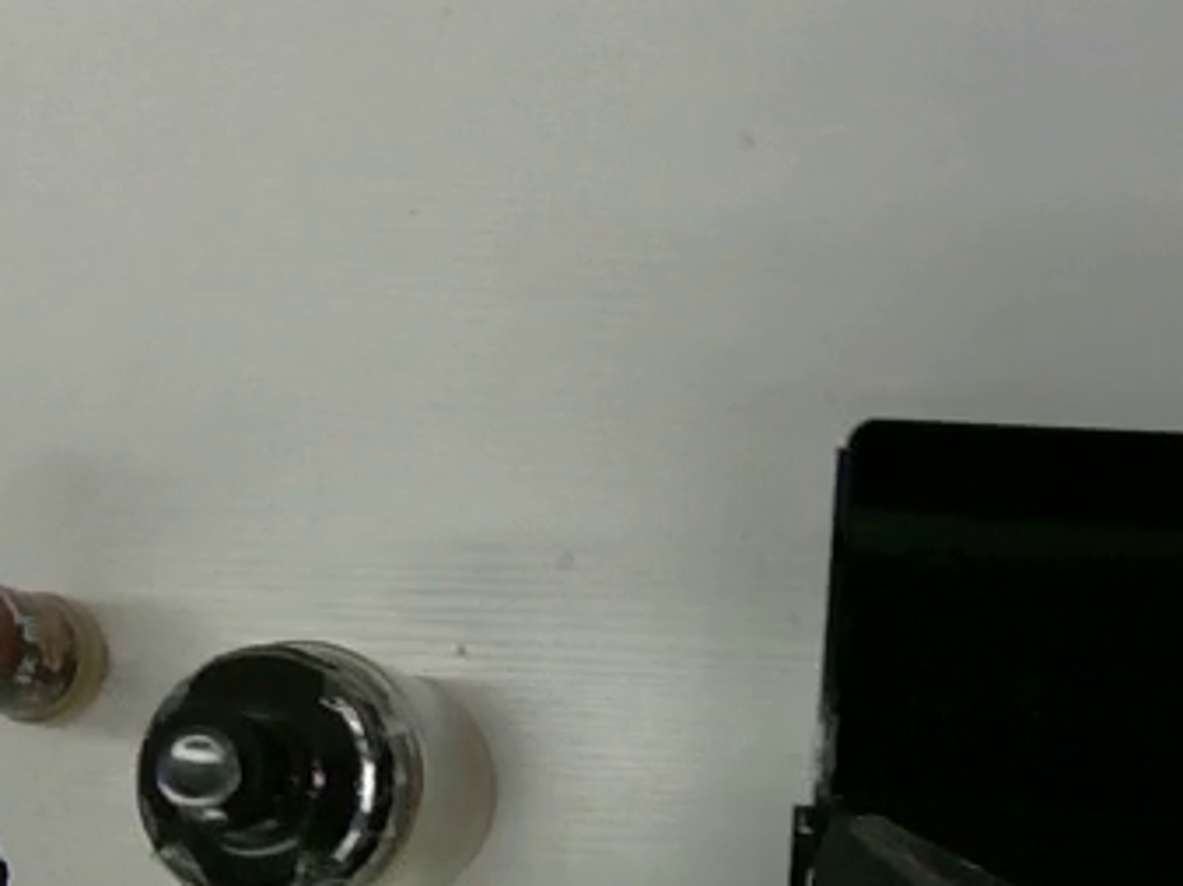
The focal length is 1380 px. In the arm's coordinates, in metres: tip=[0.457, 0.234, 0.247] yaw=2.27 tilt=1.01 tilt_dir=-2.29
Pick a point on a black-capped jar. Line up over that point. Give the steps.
Black-capped jar: at (313, 779)
Where the gripper would land: (614, 838)
Gap right in the picture: about -0.049 m
Gap up in the picture: about 0.013 m
Picture right, in the arm's axes = (cos(yaw), sin(yaw)) = (cos(2.27), sin(2.27)) = (-0.644, 0.765)
Picture up, in the arm's axes = (-sin(yaw), cos(yaw)) = (-0.765, -0.644)
Move = gap right * picture right + gap up * picture up = -0.049 * (-0.644, 0.765) + 0.013 * (-0.765, -0.644) = (0.022, -0.046) m
Target = tip + move = (0.457, 0.234) + (0.022, -0.046) = (0.479, 0.188) m
Distance to move = sqrt(0.022^2 + (-0.046)^2) = 0.051 m
Lined up already (within 0.02 m)? 0.051 >= 0.02, so no
